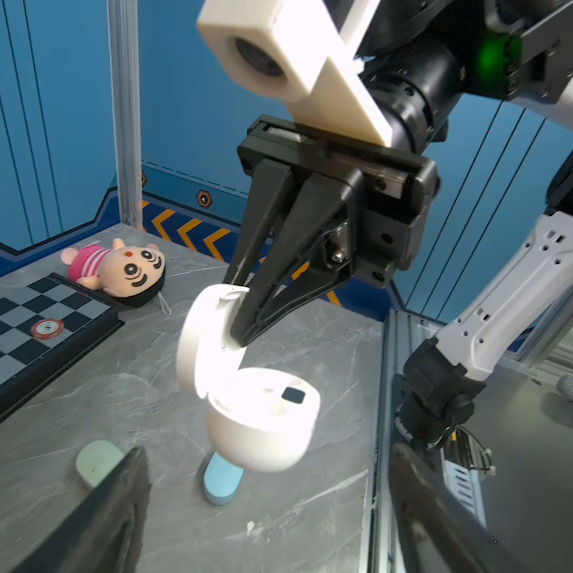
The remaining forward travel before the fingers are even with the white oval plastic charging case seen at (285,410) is 2.1 cm.
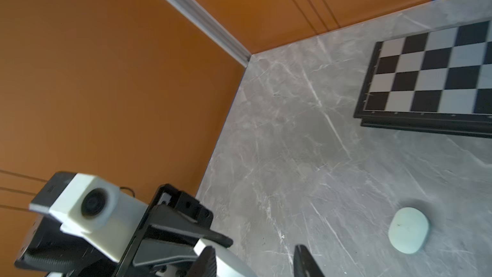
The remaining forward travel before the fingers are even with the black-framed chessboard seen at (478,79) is 23.2 cm.
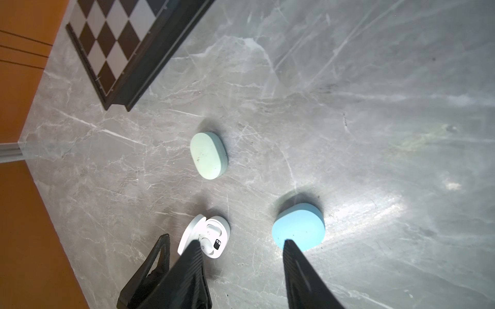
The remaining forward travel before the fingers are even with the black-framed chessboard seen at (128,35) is 21.6 cm.
